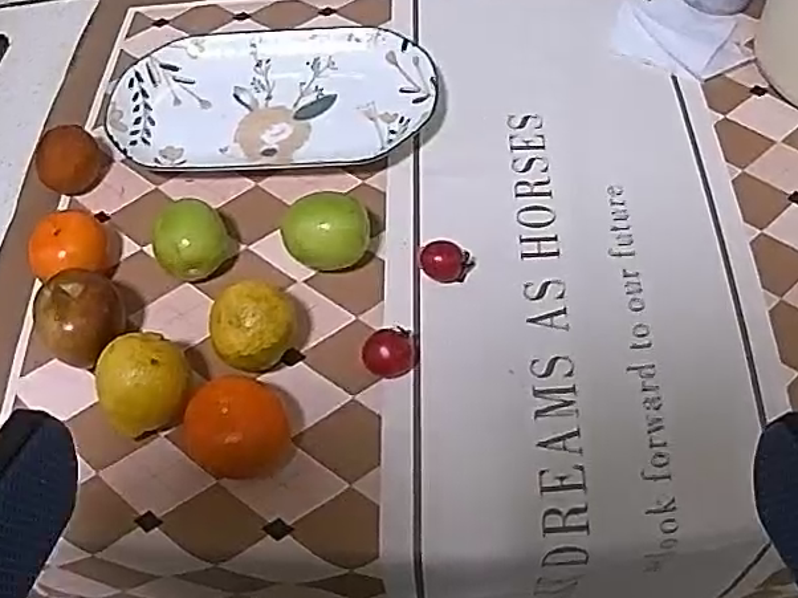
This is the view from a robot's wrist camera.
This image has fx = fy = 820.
Question: If the dark red fruit located at (387, 356) were shoved sideways into the orange located at (232, 432), which side of the dark red fruit located at (387, 356) would take the hit, right or left, as the camera sees it?
Answer: Left

Question: A curtain drawn sideways across the camera's view hides the orange located at (232, 432) sooner than the dark red fruit located at (387, 356). Was it drawn from the right or left?
Answer: Left

Question: The orange located at (232, 432) is bigger than the oval white plate located at (255, 98) in real life: false or true?
Answer: False

Question: Would a sleeve tailored to the oval white plate located at (255, 98) be too loose on the orange located at (232, 432)?
Answer: Yes

